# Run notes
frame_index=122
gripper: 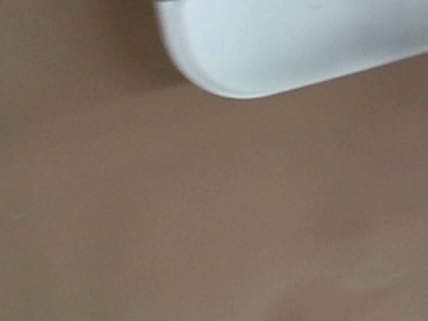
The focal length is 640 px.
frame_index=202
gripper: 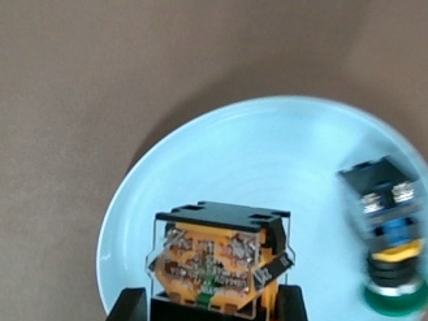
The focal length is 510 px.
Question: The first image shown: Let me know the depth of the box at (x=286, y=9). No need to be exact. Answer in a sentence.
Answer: The depth of the box at (x=286, y=9) is 17 inches.

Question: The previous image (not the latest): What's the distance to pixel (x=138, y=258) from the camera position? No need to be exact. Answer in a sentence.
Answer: Pixel (x=138, y=258) lies at roughly 26 inches from the camera.

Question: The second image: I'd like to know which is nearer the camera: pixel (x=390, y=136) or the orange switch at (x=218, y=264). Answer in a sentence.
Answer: Of pixel (x=390, y=136) and the orange switch at (x=218, y=264), nearest the camera position is the orange switch at (x=218, y=264).

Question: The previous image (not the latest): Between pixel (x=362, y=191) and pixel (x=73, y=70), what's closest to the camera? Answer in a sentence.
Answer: Pixel (x=362, y=191) and pixel (x=73, y=70) differ in depth, and the closer of them is pixel (x=73, y=70).

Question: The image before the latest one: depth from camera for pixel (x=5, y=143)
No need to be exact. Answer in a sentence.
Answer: The distance between the lens and pixel (x=5, y=143) is 23 inches.

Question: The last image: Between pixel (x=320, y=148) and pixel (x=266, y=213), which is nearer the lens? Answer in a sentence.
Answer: The nearer to the camera, of pixel (x=266, y=213) and pixel (x=320, y=148), is pixel (x=266, y=213).

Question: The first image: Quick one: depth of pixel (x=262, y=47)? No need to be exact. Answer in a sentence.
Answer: Pixel (x=262, y=47) is at a depth of 17 inches.

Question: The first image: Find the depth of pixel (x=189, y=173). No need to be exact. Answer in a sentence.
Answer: Pixel (x=189, y=173) lies at roughly 25 inches from the camera.

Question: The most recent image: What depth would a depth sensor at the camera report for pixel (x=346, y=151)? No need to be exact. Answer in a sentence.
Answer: The image puts pixel (x=346, y=151) at a depth of 10 inches.

